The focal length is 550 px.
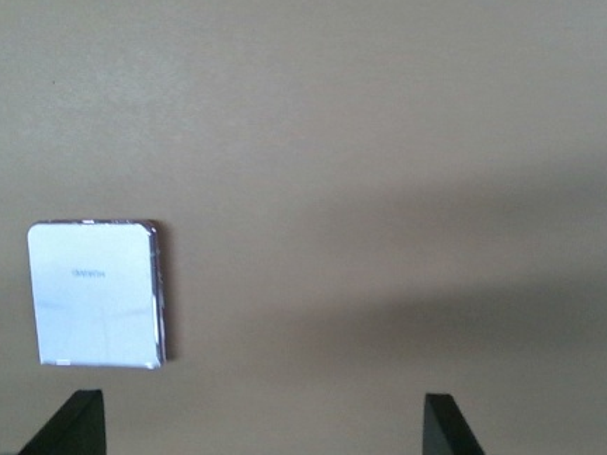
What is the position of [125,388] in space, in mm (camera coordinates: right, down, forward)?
(-110, 100, 340)

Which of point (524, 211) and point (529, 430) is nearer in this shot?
point (524, 211)

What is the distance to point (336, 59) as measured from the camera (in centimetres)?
29.7

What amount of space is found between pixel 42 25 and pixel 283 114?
14.8 cm

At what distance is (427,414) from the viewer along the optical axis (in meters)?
0.141

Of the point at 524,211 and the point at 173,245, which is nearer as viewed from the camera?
the point at 524,211

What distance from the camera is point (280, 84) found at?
0.989ft

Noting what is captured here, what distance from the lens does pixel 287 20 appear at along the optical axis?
29.5 centimetres

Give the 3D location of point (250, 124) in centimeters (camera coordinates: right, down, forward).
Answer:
(-3.0, -5.9, 30.7)

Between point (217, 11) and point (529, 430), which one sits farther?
point (529, 430)

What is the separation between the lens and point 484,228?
306 millimetres

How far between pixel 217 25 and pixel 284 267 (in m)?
0.142

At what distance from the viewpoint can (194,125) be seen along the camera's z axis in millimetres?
309

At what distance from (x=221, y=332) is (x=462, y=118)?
0.612ft

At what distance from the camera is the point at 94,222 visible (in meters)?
0.310

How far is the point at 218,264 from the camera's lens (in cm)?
32.2

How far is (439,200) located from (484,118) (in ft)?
0.166

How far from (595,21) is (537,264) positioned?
0.134 metres

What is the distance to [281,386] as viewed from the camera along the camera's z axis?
13.04 inches

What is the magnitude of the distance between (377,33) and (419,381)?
0.201 metres

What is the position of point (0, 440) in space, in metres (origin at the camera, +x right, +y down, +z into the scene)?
(-0.195, 0.137, 0.353)
